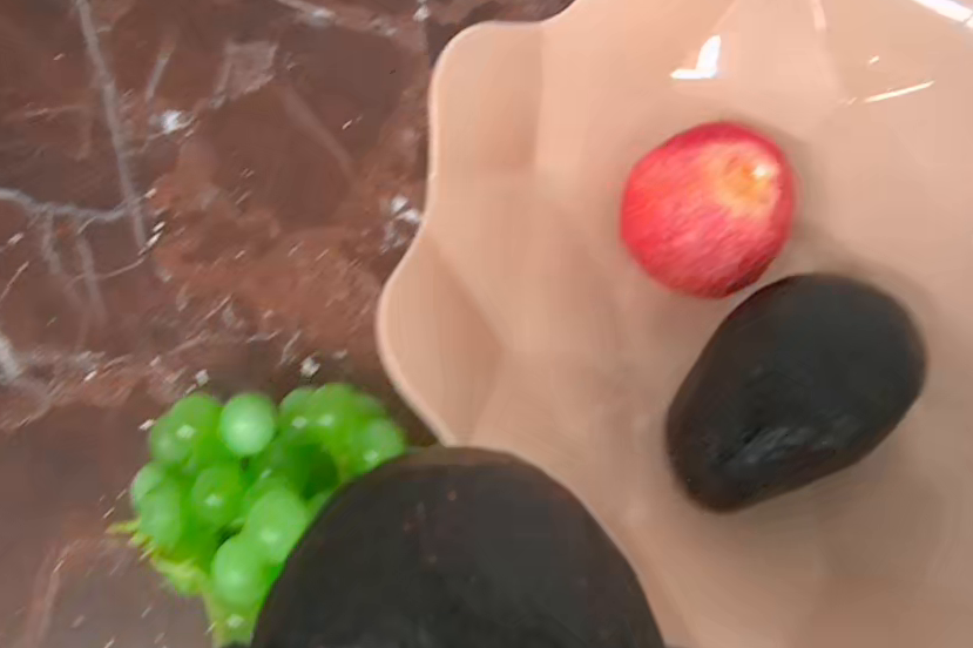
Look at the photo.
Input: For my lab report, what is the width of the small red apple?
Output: 56 millimetres
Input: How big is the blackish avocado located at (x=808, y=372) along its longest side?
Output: 84 millimetres
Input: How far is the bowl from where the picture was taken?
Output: 243 millimetres
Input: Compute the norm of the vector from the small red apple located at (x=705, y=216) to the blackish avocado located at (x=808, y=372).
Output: 57 millimetres
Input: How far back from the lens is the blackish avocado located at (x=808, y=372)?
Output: 243 millimetres
